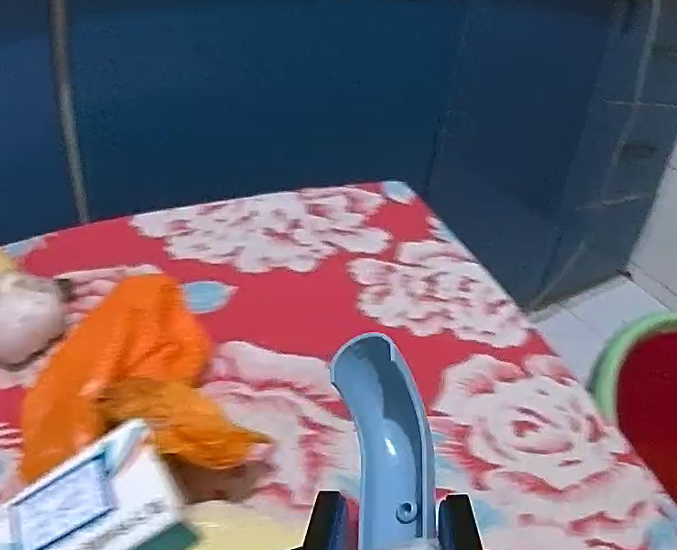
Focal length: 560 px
- Estimate the true distance between the point at x=58, y=219 and the point at x=455, y=480. Use mm. Write numbers in words.
- Four hundred seventy-eight millimetres.
- Is the camera closer to the point at x=455, y=480 than to the point at x=315, y=193?
- Yes.
- i need the depth for the point at x=475, y=410
Use mm. Write numbers in words.
- Two hundred sixty-two millimetres.
- How do the point at x=210, y=526 and the point at x=58, y=219 compare, which is closer to the camera?
- The point at x=210, y=526.
- hey which is further back, the point at x=49, y=303 or the point at x=513, y=253
- The point at x=513, y=253.
- Next, the distance between the point at x=315, y=193 and the point at x=210, y=526. Use mm. Write numbers in words.
- Three hundred millimetres.
- Distance from the point at x=49, y=303 to the point at x=475, y=410? Use mm. Write numbers in words.
- Two hundred thirty-two millimetres.
